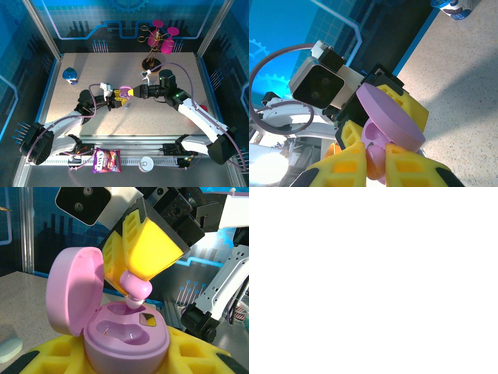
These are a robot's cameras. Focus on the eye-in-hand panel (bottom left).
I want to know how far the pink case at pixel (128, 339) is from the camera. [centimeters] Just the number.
6.9
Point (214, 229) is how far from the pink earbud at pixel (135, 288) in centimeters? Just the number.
22.4
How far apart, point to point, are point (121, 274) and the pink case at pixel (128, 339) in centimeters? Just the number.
4.5
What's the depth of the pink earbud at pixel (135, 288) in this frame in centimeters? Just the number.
8.7
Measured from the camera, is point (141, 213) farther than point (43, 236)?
no
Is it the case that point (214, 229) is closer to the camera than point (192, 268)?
yes
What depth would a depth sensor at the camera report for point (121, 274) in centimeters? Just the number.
10.2
